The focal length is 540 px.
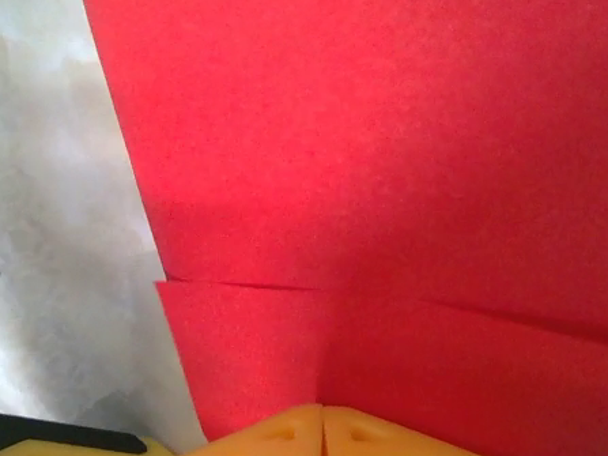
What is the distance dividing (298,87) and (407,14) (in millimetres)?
19

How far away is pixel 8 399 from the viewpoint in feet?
0.641

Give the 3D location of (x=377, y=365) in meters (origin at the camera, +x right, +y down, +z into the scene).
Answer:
(0.011, 0.020, 0.078)

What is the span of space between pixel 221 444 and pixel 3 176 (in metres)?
0.105

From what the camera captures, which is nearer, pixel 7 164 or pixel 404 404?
pixel 404 404

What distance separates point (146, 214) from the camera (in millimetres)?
107

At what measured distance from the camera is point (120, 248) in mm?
117

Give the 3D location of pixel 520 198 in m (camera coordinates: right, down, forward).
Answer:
(0.024, -0.003, 0.057)

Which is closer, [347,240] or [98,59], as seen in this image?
[347,240]

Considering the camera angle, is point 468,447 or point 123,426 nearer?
point 468,447

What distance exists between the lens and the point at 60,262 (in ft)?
0.449

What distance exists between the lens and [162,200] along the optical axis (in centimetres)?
10.2

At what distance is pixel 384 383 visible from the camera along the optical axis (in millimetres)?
78

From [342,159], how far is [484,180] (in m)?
0.020

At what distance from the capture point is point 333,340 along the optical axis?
8.2 cm

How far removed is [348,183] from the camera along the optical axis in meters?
0.072

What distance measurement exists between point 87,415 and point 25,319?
35mm

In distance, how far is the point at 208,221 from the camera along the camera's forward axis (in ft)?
0.312

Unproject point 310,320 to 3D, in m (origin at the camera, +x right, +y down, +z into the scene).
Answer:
(0.001, 0.014, 0.084)

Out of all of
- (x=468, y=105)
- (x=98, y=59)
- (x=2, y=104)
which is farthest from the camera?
(x=2, y=104)

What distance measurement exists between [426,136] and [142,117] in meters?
0.057

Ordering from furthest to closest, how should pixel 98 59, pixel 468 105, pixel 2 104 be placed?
pixel 2 104 > pixel 98 59 > pixel 468 105

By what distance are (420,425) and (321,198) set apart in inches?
1.40
